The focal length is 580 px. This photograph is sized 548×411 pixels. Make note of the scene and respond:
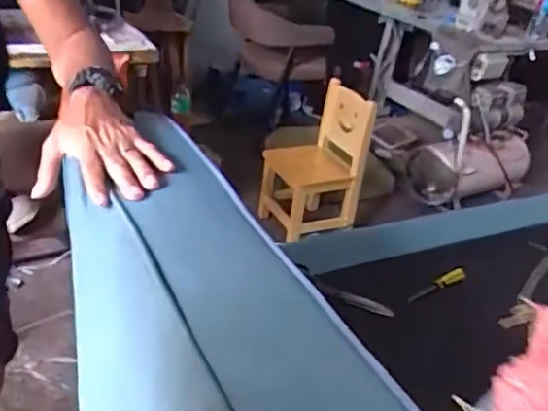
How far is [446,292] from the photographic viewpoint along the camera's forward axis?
38.77 inches

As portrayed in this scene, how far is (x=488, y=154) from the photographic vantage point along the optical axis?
8.787 ft

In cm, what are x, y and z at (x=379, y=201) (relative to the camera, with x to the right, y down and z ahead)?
(48.7, -1.8, 272.7)

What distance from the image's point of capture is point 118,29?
2129mm

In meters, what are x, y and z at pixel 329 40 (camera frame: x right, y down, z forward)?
(0.264, -0.783, 2.769)

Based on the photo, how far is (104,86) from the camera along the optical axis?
687mm

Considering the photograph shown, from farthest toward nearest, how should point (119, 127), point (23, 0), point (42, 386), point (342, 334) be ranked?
point (42, 386)
point (23, 0)
point (119, 127)
point (342, 334)

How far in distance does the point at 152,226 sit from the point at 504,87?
2.271 m

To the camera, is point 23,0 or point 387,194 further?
point 387,194

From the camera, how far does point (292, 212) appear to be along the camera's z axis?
2.505m

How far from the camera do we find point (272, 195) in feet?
8.218

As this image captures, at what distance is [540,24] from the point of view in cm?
252.8

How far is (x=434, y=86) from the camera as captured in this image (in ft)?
8.686

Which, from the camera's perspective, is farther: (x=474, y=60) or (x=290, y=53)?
(x=290, y=53)

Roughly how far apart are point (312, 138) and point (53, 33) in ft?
6.244

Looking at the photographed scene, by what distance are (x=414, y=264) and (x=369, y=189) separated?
5.600 ft

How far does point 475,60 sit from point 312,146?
0.742 metres

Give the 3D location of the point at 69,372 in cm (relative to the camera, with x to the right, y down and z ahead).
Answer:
(-60.7, 49.6, 170.4)

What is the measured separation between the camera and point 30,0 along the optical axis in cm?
81.0

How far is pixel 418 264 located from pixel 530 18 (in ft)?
6.264

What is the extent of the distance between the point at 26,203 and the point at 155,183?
0.979 metres

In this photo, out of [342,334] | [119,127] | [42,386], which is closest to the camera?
[342,334]

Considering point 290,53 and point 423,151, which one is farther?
point 290,53
